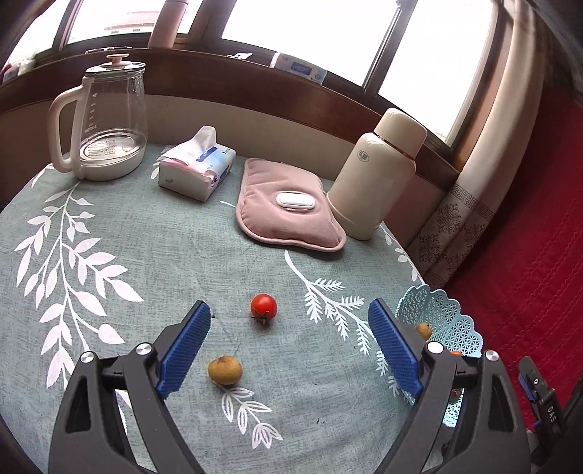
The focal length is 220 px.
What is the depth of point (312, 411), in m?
0.165
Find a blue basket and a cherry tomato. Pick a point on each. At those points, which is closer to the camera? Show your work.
Blue basket: pixel (419, 305), depth ≈ 28.9 cm
Cherry tomato: pixel (264, 306), depth ≈ 21.4 cm
Depths: 21.4 < 28.9
Answer: cherry tomato
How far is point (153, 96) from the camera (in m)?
0.367
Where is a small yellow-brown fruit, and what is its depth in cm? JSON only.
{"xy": [225, 370], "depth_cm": 15.2}
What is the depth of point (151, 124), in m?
0.411
